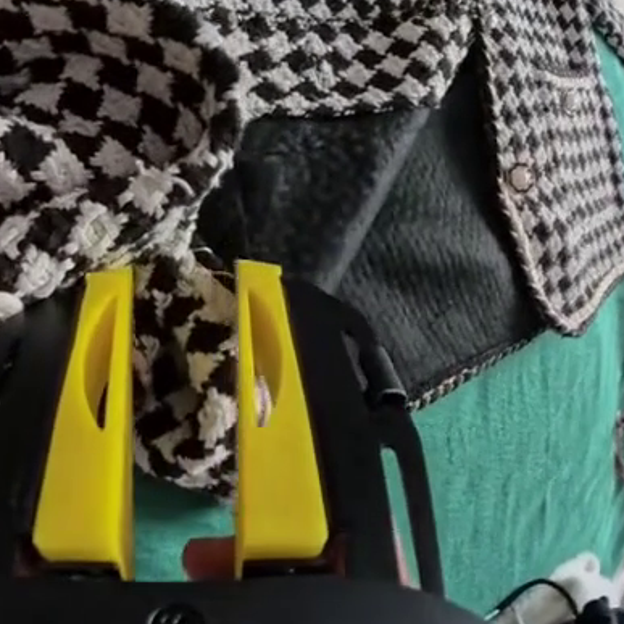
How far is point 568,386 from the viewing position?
42.0 cm

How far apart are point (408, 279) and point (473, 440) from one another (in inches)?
5.91

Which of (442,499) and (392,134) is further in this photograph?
(442,499)

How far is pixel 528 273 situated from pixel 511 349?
0.185ft

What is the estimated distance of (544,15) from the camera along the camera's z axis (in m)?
0.37

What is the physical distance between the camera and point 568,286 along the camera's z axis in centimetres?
35.4

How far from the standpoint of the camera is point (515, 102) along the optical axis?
321 millimetres

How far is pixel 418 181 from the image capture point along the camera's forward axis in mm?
273

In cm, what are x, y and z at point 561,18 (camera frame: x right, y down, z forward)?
(27.2, -28.1, 37.8)

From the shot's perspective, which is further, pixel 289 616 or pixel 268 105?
pixel 268 105

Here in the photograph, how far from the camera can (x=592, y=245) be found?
1.234 ft

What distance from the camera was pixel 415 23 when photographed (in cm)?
25.1

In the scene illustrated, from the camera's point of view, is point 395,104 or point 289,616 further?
point 395,104

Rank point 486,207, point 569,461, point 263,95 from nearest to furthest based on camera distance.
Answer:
point 263,95
point 486,207
point 569,461

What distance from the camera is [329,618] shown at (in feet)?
0.17

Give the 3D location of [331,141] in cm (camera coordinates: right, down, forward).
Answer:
(1.2, -8.6, 22.3)

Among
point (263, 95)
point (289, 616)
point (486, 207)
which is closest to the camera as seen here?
point (289, 616)

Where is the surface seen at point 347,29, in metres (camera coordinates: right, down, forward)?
(0.029, -0.163, 0.240)

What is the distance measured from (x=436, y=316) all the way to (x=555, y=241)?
139 mm

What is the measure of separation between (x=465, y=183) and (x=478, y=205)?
0.062 feet

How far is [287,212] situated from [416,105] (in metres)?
0.10

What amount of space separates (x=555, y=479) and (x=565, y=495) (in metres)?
0.04

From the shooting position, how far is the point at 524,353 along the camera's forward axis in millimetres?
366
